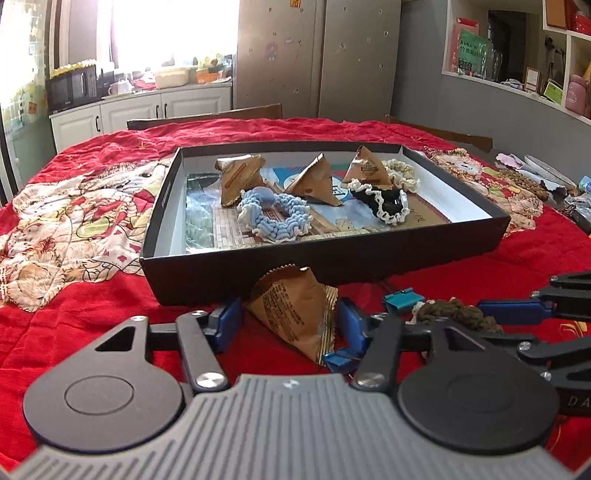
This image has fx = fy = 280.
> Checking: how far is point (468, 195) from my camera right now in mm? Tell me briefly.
Roughly 271 mm from the viewpoint.
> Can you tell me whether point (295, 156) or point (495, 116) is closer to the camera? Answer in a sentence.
Point (295, 156) is closest.
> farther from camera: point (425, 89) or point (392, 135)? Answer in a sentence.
It would be point (425, 89).
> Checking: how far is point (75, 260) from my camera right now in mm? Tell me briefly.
188 mm from the camera.
